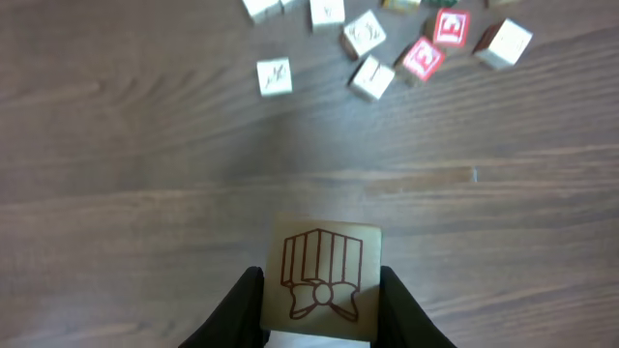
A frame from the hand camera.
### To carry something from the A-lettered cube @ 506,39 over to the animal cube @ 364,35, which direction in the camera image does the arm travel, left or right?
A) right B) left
B)

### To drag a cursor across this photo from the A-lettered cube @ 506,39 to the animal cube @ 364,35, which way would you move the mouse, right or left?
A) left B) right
A)

